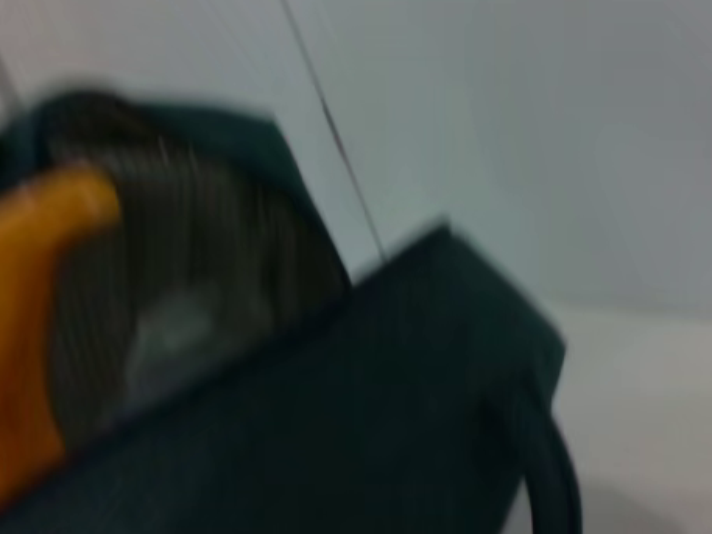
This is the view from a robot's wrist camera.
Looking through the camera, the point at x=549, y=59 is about 51 centimetres away.
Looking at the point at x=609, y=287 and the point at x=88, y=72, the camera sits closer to the point at x=609, y=287.
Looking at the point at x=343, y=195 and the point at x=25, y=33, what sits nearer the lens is the point at x=343, y=195.
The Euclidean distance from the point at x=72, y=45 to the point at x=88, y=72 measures 4 centimetres.
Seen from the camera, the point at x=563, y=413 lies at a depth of 50 centimetres.
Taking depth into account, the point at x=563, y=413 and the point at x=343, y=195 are 30 centimetres apart.
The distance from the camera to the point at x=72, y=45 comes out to 106 centimetres.
